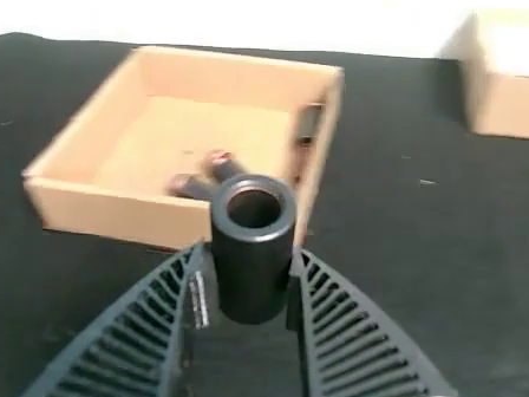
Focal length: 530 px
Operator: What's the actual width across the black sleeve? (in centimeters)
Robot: 1.8
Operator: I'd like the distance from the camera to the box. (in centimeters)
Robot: 34.2
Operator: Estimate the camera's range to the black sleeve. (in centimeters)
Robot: 10.7
